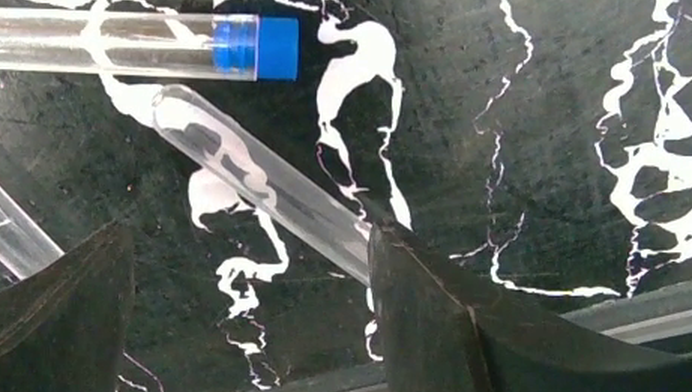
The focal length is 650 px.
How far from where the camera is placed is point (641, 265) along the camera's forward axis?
193 millimetres

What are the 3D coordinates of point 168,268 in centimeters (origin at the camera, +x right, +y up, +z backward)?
(-4.9, -2.0, -17.7)

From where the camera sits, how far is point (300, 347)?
0.664 feet

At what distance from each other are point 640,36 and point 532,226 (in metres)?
0.055

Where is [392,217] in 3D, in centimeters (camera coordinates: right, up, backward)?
(1.1, -0.5, -17.3)

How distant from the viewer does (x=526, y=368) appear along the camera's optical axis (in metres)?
0.069

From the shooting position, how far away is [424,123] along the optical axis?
157 mm

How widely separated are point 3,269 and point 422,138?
0.119 meters

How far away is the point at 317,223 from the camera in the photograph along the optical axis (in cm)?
17.2

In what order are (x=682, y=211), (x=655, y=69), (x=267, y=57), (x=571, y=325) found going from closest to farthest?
(x=571, y=325) → (x=267, y=57) → (x=655, y=69) → (x=682, y=211)

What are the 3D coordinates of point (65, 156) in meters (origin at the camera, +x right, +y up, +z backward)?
(-0.069, 0.009, -0.152)

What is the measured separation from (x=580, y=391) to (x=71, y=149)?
0.424 feet

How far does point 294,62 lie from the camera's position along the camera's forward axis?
0.133m

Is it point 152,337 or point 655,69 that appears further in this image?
point 152,337

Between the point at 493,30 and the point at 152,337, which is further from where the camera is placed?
the point at 152,337

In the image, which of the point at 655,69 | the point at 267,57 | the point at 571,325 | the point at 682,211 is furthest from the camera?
the point at 682,211

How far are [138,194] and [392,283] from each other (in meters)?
0.071

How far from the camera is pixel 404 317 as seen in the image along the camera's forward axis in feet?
0.398

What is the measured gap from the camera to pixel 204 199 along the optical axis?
0.538 feet

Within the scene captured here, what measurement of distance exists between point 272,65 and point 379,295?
5.5 centimetres

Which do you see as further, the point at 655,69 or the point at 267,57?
the point at 655,69

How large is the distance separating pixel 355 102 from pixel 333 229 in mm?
38

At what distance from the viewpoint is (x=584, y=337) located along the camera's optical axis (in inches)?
3.37
